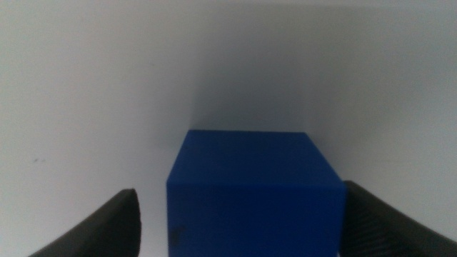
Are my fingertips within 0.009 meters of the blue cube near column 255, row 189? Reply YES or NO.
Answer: NO
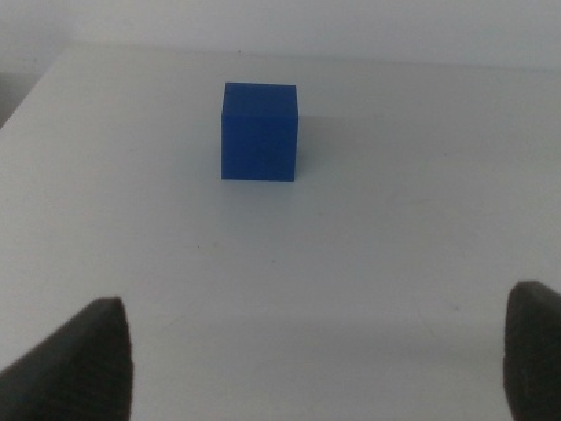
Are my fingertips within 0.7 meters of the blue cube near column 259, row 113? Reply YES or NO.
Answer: YES
